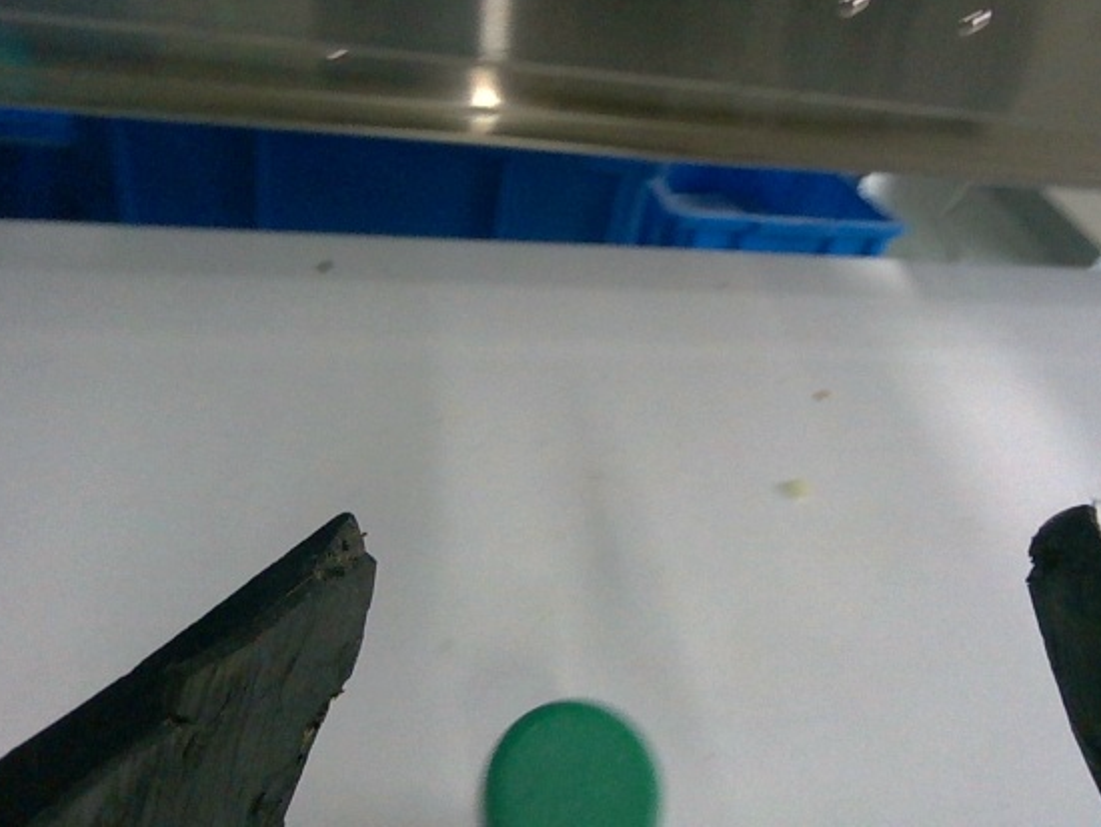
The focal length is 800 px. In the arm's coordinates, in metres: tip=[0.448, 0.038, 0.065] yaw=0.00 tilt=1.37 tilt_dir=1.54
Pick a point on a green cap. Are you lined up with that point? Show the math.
Green cap: at (571, 773)
Going straight down, the gripper lands at: (609, 795)
Offset right in the picture ≈ -0.008 m
Offset up in the picture ≈ 0.003 m
Picture right, in the arm's axes = (cos(yaw), sin(yaw)) = (cos(0.00), sin(0.00)) = (1.000, 0.000)
Picture up, in the arm's axes = (-sin(yaw), cos(yaw)) = (0.000, 1.000)
Move = offset right × picture right + offset up × picture up = -0.008 × (1.000, 0.000) + 0.003 × (0.000, 1.000) = (-0.008, 0.003) m
New position = tip + move = (0.448, 0.038) + (-0.008, 0.003) = (0.440, 0.041) m
Distance to move = √((-0.008)² + 0.003²) = 0.009 m
Lined up (within 0.02 m)? 0.009 < 0.02, so yes
